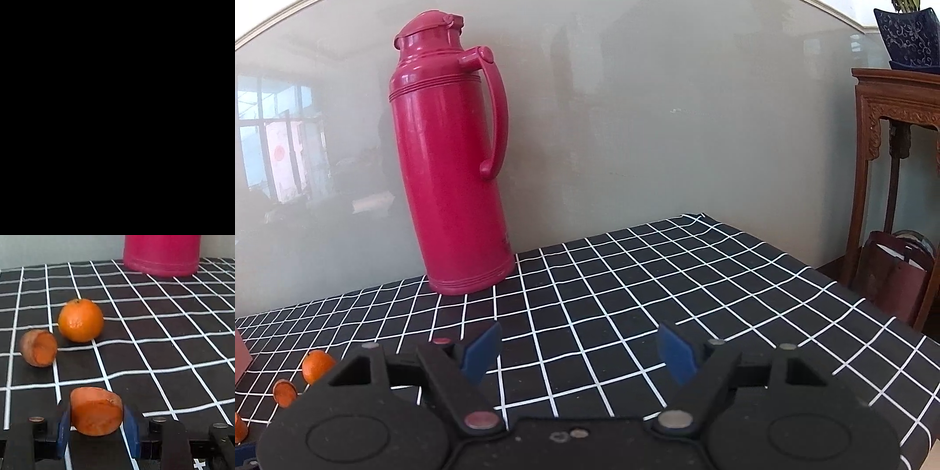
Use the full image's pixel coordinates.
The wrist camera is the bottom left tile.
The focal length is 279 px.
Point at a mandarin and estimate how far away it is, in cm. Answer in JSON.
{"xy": [81, 319], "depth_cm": 24.5}
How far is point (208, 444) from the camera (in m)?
0.089
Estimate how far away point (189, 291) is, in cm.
37.2
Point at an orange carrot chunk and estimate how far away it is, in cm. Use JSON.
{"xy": [96, 411], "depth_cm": 13.3}
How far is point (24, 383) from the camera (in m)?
0.214
